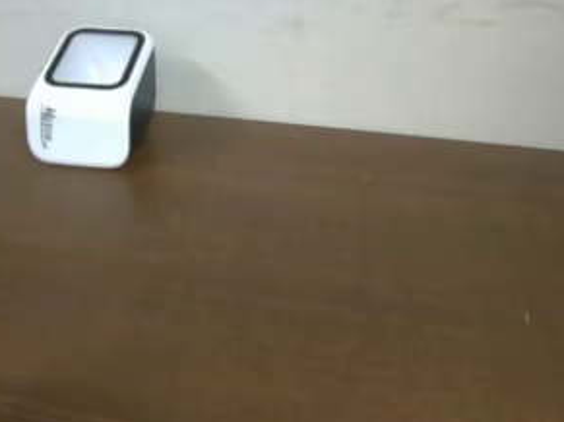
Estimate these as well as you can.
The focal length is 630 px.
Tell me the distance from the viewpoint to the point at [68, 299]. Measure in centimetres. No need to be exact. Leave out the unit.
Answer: 38
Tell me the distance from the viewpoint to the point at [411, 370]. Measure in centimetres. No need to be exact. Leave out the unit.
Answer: 35
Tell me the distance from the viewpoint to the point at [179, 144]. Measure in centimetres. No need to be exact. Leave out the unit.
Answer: 59
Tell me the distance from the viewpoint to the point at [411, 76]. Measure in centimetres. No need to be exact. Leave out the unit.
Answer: 59
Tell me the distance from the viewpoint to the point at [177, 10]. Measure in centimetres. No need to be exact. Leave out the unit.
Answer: 60
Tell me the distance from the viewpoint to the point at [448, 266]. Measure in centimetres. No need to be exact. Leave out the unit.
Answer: 43
